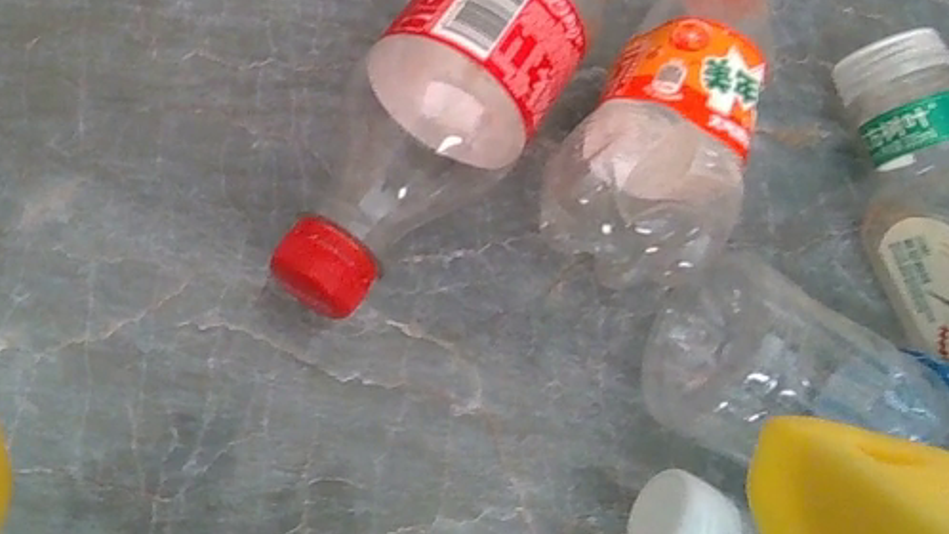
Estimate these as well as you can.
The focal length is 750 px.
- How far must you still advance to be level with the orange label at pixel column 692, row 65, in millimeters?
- about 176 mm
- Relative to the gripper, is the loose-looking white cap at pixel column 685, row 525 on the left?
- nope
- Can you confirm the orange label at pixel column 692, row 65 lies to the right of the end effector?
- yep
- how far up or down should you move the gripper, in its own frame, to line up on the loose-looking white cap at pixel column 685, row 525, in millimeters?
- down 112 mm
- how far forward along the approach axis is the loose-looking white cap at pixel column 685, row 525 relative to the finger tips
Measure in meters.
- about 0.081 m
